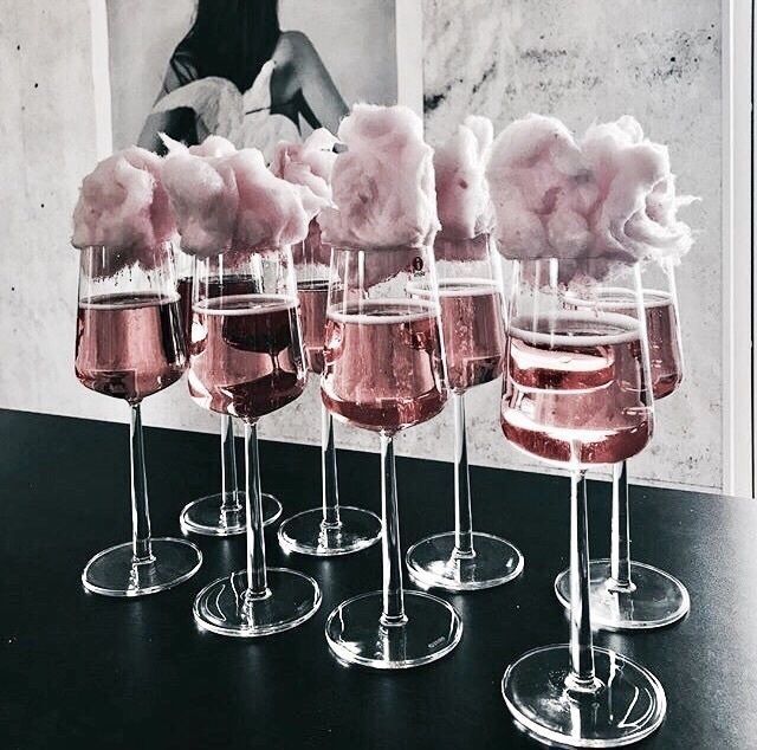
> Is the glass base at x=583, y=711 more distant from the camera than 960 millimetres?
no
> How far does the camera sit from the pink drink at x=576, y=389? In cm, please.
approx. 67.5 centimetres
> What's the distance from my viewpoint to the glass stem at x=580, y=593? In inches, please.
approx. 27.3 inches
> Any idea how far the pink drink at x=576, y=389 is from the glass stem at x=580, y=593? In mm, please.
approx. 107 millimetres
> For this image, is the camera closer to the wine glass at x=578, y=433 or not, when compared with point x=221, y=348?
yes
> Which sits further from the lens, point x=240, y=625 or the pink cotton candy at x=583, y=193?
point x=240, y=625
